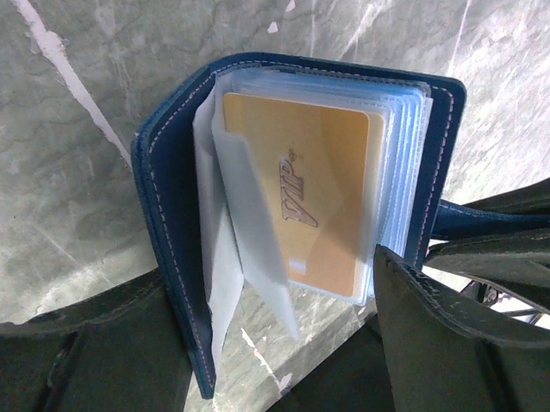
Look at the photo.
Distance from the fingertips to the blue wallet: 0.07 metres.
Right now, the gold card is 0.05 metres from the gripper tips.
